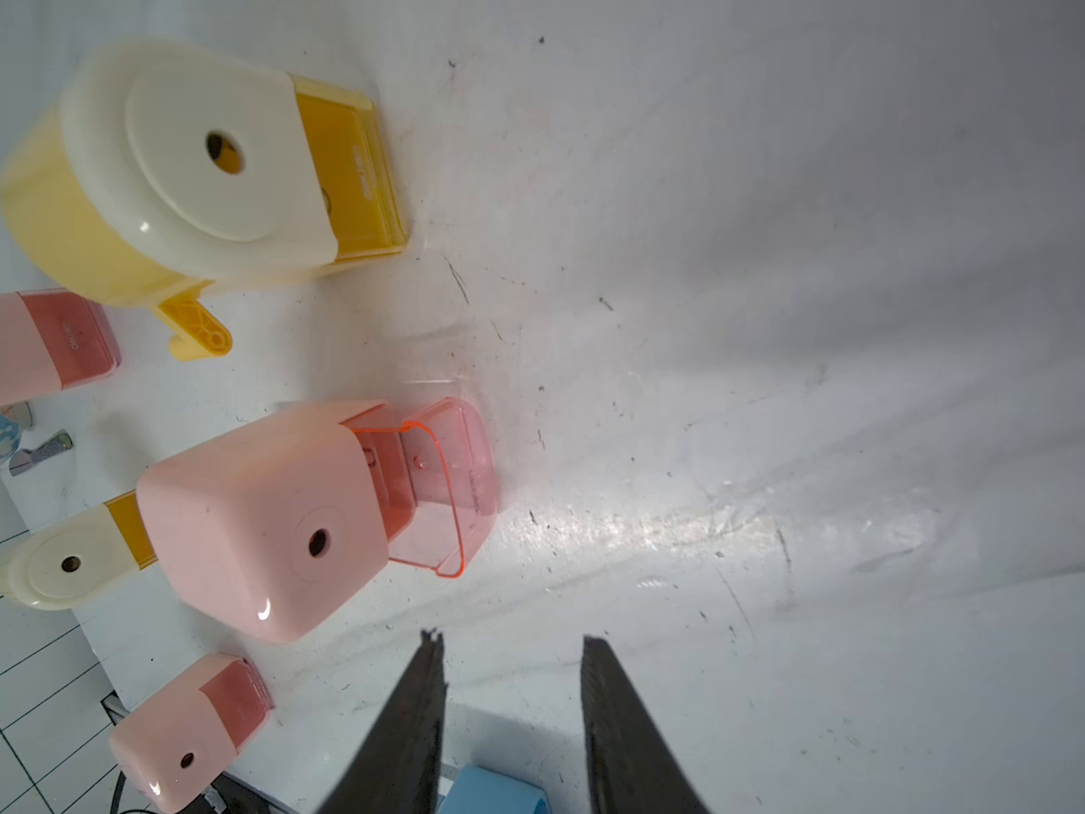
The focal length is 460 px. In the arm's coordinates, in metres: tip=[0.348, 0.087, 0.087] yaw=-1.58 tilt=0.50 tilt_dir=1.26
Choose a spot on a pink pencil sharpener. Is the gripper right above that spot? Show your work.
Pink pencil sharpener: at (174, 744)
Spot straight below the gripper: (615, 502)
Offset right in the picture ≈ -0.272 m
Offset up in the picture ≈ -0.224 m
Picture right, in the arm's axes = (cos(yaw), sin(yaw)) = (cos(-1.58), sin(-1.58)) = (-0.009, -1.000)
Picture up, in the arm's axes = (-sin(yaw), cos(yaw)) = (1.000, -0.009)
Move = offset right · picture right + offset up · picture up = -0.272 · (-0.009, -1.000) + (-0.224) · (1.000, -0.009) = (-0.222, 0.274) m
Target = tip + move = (0.348, 0.087) + (-0.222, 0.274) = (0.126, 0.361) m
Length of the move = √((-0.222)² + 0.274²) = 0.353 m
Lined up (within 0.02 m)? 0.353 ≥ 0.02, so no
